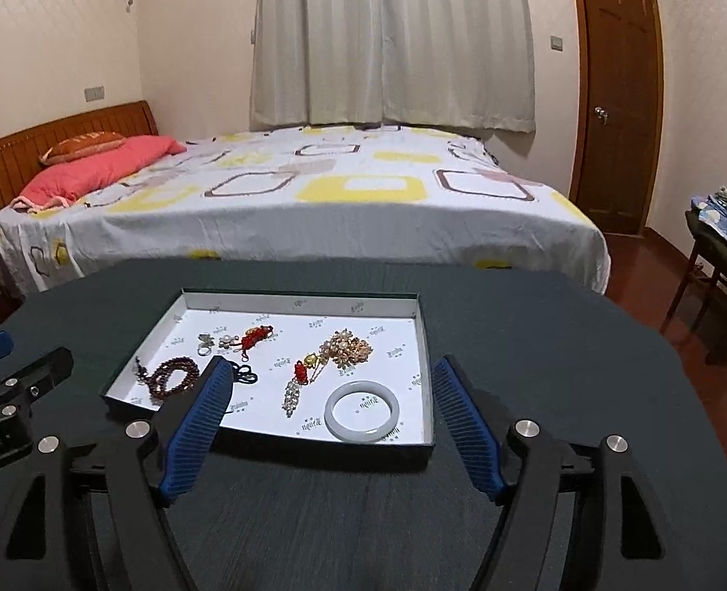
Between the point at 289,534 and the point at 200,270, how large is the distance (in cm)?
50.4

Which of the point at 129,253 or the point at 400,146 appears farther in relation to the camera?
the point at 400,146

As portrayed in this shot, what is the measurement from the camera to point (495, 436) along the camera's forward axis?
0.077 metres

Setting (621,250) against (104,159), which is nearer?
(104,159)

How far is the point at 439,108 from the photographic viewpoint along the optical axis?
1.610 metres

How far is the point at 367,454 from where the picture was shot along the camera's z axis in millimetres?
249

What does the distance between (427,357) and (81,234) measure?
91.5cm

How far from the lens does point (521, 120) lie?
5.265 ft

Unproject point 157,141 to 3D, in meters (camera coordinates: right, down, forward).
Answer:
(-1.031, -0.773, 1.345)

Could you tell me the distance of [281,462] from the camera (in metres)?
0.261

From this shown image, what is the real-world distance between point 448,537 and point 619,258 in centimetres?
216.5

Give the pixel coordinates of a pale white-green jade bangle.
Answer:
(362, 411)

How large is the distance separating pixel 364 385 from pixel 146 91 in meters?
2.499

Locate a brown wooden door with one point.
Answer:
(613,86)

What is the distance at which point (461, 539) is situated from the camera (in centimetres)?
19.9

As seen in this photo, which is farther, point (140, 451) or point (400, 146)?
point (400, 146)

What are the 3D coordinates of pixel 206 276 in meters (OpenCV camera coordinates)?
(-0.281, -0.032, 0.560)

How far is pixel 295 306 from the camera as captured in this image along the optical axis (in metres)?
0.427

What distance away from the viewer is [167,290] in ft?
1.678
